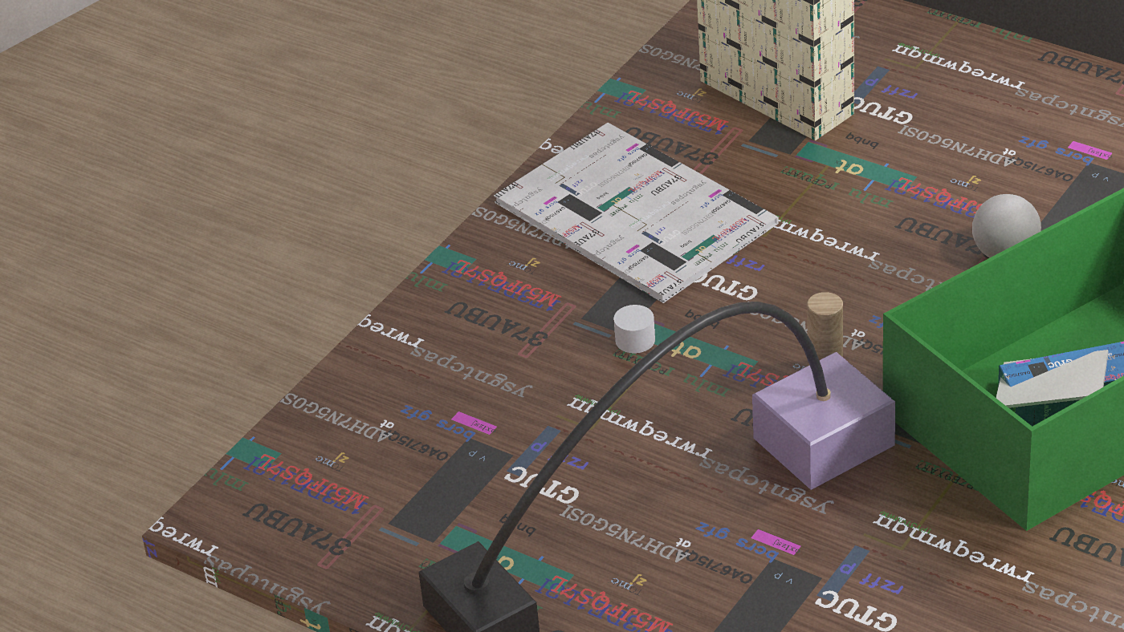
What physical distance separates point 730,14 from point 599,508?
64.1 centimetres

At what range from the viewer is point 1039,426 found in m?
2.480

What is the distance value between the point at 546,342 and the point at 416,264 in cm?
155.2

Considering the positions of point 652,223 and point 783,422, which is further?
point 652,223

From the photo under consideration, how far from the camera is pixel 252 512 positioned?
263.8cm

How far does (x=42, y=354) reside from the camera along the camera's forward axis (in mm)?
4224

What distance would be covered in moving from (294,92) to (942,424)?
2270 mm

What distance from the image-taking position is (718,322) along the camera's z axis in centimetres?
279.7

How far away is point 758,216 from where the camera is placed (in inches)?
114.30

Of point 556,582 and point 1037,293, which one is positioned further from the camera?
point 1037,293

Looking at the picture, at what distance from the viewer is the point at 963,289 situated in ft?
8.695

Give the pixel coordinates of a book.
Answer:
[636,211]

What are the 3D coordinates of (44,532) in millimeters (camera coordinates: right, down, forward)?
(-705, 295, 3937)

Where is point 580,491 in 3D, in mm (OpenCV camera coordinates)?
(16, 160, 2630)

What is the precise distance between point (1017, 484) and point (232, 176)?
2.221 metres

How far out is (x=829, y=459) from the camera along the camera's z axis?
2.600 metres

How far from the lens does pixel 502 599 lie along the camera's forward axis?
246.7cm

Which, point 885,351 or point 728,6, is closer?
point 885,351

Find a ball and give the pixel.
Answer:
(1003, 223)
